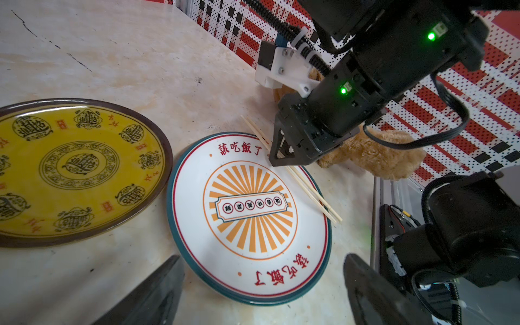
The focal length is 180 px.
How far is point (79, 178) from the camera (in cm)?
16.6
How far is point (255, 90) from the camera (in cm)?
42.3
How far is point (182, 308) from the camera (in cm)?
14.5
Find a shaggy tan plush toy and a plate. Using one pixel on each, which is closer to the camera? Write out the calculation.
Shaggy tan plush toy: pixel (390, 164), depth ≈ 26.0 cm
Plate: pixel (250, 227), depth ≈ 20.6 cm
Comparison: 20.6 < 26.0
Closer to the camera: plate
